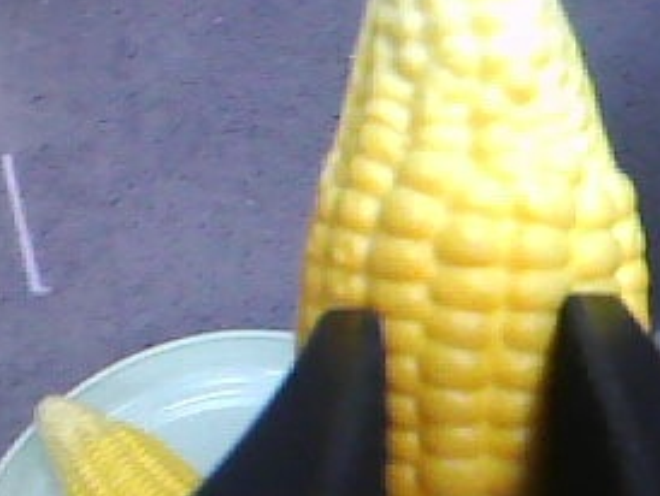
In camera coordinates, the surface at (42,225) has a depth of 56.5 cm.
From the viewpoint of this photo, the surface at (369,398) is 9.7 cm away.
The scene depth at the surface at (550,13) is 11.7 cm.
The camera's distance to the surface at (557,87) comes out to 11.5 cm.
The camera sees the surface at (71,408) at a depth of 46.9 cm.
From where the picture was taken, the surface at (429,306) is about 11.1 cm away.
